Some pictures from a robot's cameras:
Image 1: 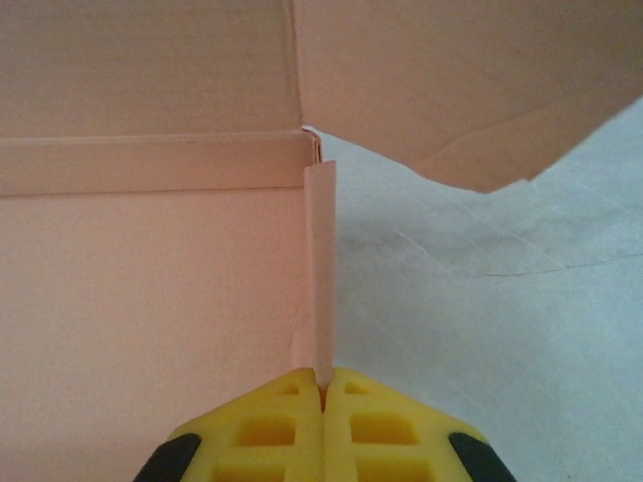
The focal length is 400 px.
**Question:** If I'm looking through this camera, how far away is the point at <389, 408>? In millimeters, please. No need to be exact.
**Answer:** 72 millimetres

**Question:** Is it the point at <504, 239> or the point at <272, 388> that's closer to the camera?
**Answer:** the point at <272, 388>

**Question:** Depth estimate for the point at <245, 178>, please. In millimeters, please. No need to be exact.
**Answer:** 115 millimetres

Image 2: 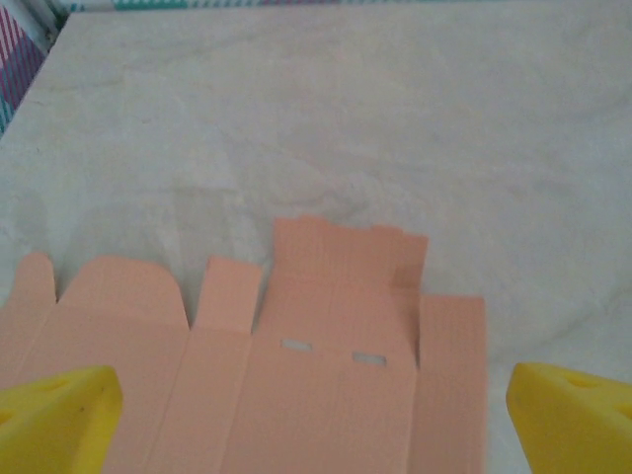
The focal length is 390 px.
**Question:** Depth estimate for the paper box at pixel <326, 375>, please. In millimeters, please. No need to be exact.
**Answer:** 232 millimetres

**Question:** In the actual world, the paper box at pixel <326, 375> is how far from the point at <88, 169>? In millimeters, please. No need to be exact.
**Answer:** 256 millimetres

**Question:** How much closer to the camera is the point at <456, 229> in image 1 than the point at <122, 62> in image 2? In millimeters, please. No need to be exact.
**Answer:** 230 millimetres

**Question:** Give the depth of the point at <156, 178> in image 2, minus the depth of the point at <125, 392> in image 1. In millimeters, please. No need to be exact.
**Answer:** 186 millimetres

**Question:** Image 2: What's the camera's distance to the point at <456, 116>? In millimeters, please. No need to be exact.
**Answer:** 312 millimetres

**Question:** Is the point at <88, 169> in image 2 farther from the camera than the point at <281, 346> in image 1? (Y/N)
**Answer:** Y

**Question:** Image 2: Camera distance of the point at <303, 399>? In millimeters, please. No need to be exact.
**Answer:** 227 millimetres

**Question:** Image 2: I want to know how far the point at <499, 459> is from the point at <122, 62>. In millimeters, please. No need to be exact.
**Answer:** 445 millimetres

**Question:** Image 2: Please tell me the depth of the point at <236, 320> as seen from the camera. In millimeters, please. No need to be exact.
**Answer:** 250 millimetres

